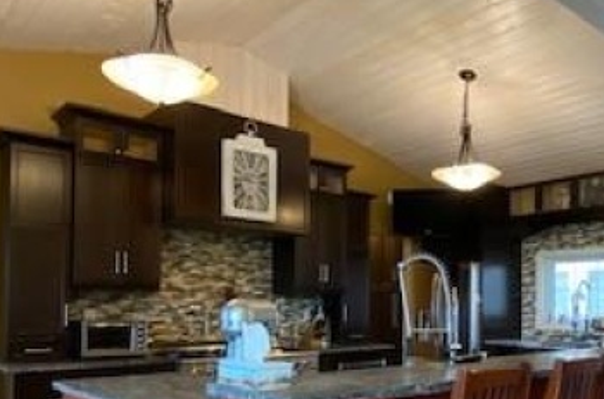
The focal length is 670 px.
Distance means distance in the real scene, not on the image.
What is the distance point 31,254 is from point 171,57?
2.01m

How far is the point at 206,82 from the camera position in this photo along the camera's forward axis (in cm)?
349

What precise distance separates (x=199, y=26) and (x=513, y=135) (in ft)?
9.34

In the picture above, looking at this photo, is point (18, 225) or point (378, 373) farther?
point (18, 225)

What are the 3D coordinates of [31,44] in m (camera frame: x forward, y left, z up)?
(4.96, 1.76, 0.99)

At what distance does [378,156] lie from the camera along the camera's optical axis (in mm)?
7004

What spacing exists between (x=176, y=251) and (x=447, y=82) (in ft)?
8.32

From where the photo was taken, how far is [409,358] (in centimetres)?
302

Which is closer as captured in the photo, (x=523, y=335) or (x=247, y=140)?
(x=247, y=140)

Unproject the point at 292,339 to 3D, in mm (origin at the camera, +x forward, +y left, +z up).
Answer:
(5863, 68, -1257)

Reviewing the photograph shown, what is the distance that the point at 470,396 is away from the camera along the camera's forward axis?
1797mm

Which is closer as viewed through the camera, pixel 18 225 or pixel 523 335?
pixel 18 225

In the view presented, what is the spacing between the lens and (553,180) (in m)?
6.64

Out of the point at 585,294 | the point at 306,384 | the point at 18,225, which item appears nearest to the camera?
the point at 306,384

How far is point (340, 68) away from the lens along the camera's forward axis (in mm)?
5624

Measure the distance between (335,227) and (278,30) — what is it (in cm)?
176

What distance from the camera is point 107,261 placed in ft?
15.8

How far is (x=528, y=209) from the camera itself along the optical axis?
6.84 meters

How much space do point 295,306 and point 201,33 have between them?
94.7 inches

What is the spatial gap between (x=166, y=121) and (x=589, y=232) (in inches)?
168

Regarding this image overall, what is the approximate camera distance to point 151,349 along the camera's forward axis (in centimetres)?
486

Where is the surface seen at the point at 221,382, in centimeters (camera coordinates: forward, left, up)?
(200, 23, -56)

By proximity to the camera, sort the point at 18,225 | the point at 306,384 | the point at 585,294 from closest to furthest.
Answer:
the point at 306,384
the point at 18,225
the point at 585,294
